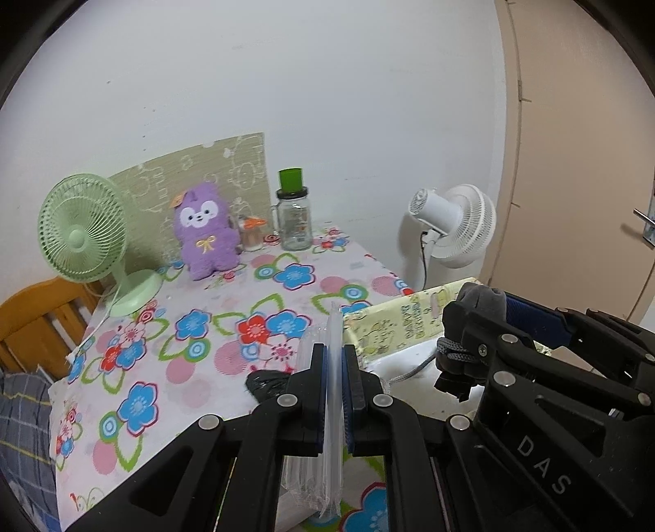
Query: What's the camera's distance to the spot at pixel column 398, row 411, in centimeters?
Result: 7.0 cm
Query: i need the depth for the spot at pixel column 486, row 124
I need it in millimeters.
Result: 765 mm
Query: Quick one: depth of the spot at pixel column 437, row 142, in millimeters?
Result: 736 mm
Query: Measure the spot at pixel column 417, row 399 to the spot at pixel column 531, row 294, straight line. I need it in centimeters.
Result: 111.2 cm
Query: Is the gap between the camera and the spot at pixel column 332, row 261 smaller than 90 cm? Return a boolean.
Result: True
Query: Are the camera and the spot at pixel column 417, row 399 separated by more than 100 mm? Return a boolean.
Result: True
